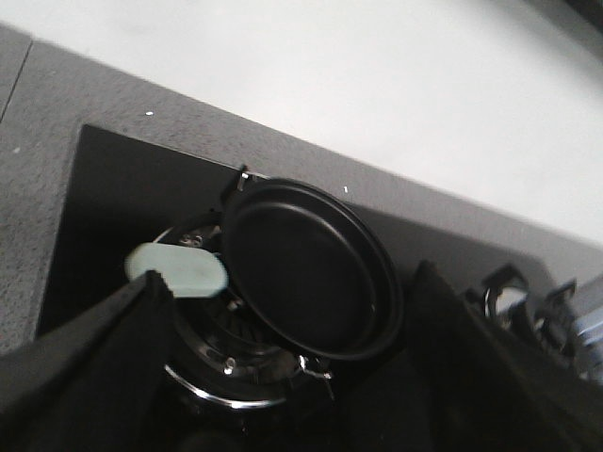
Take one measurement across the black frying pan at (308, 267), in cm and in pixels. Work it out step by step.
Physical span: about 16.1 cm
Opposite edges: (241, 191), (381, 349)
Apparent span = sqrt((381 - 241)^2 + (349 - 191)^2) = 211 px
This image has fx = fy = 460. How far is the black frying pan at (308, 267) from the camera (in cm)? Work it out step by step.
Depth = focal length * physical span / apparent span = 460 * 16.1 / 211 = 35.1 cm
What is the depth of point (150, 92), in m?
0.516
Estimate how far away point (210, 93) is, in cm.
55.5
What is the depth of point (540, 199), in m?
0.827
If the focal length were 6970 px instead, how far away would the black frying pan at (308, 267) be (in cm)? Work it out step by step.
Depth = focal length * physical span / apparent span = 6970 * 16.1 / 211 = 531.8 cm
